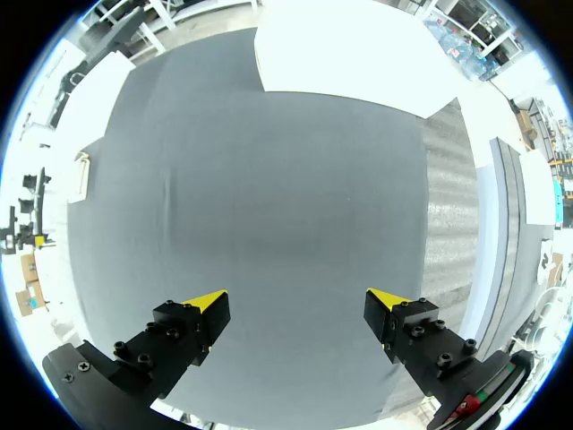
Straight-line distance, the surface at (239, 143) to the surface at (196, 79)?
24.9 centimetres
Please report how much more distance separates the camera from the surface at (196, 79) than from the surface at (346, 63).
9.2 centimetres
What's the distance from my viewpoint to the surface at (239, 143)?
32.3 centimetres
